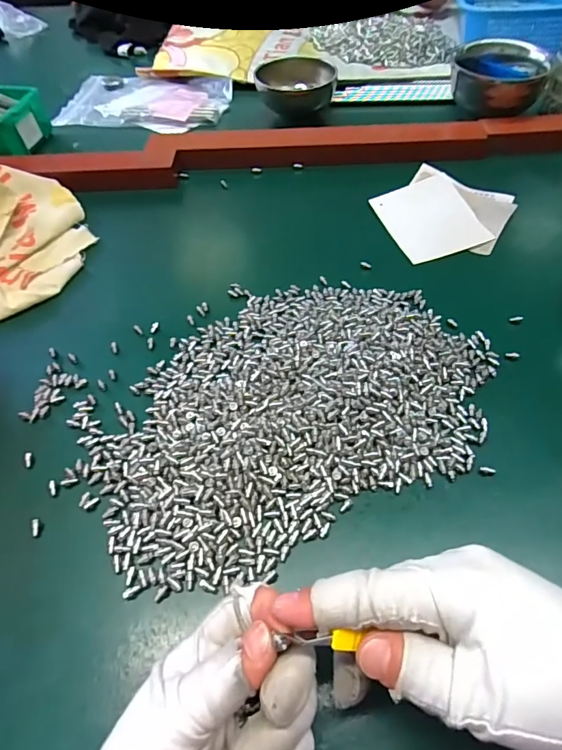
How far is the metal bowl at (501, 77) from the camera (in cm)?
57.0
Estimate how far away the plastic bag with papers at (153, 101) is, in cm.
63.2
